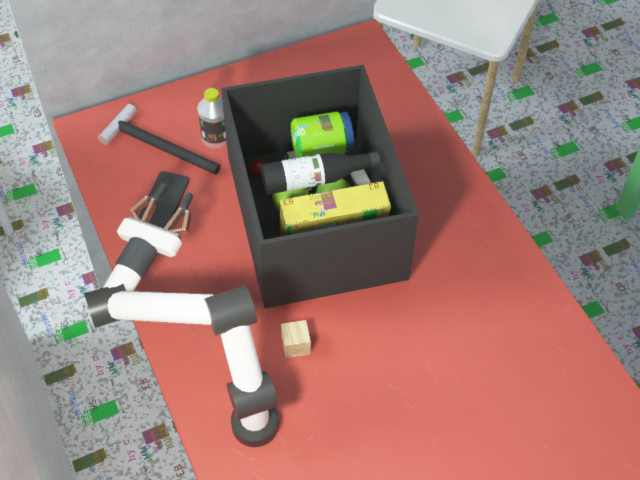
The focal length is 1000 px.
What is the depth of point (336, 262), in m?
1.908
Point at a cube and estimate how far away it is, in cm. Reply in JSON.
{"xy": [295, 339], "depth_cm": 188.6}
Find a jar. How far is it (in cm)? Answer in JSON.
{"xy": [322, 134], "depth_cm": 204.0}
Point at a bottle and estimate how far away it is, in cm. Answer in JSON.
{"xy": [212, 119], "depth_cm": 214.7}
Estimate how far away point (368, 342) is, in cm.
193.9
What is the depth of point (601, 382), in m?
1.893
